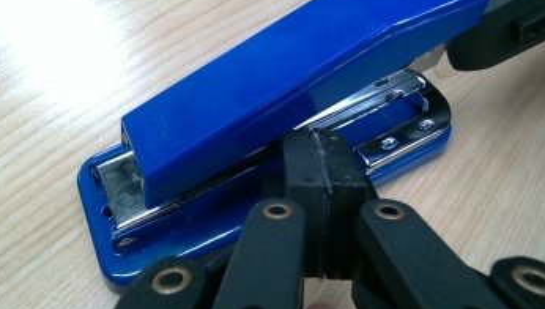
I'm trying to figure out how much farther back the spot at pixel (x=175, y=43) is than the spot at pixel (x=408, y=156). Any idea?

About 4.5 centimetres further away.

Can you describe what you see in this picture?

A glossy blue stapler with metal parts lies on a light wood-grain surface, with your black gripper reaching in from the bottom of the view and another dark object at the upper right.

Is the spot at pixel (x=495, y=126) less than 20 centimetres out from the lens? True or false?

True.

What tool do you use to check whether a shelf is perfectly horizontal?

A spirit level

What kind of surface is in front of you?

It is a light-coloured surface with a wood-grain pattern.

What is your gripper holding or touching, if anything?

My gripper's closed fingertips are at the side of the blue stapler, but I can't tell whether they're touching it.

